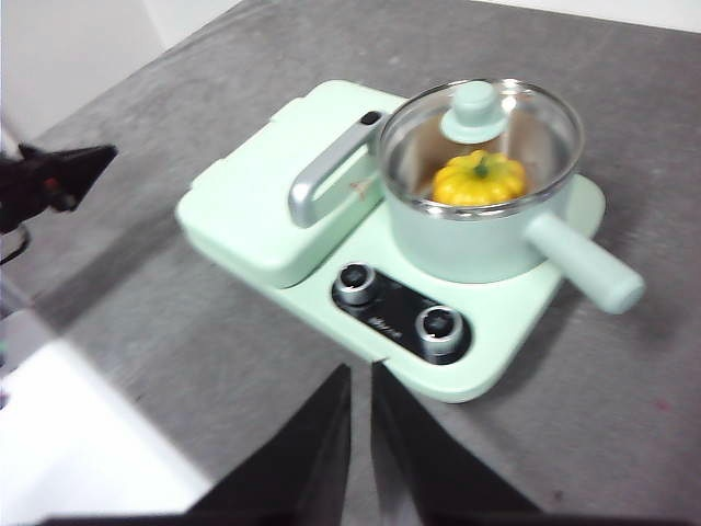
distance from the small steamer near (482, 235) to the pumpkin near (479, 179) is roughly 7 centimetres
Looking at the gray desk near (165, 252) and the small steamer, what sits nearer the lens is the small steamer.
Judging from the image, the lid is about 15 centimetres long.
